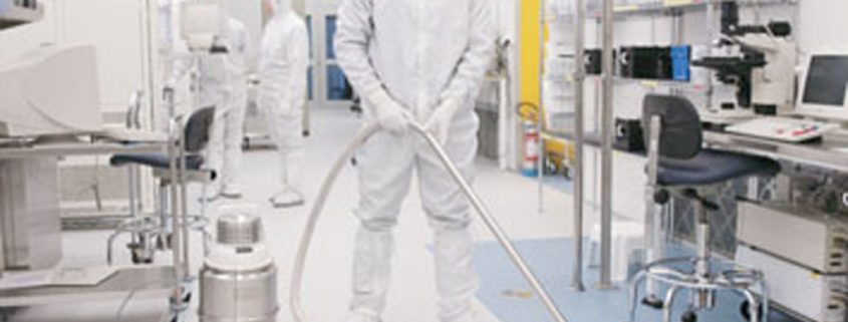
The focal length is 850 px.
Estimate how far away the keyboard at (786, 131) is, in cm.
295.7
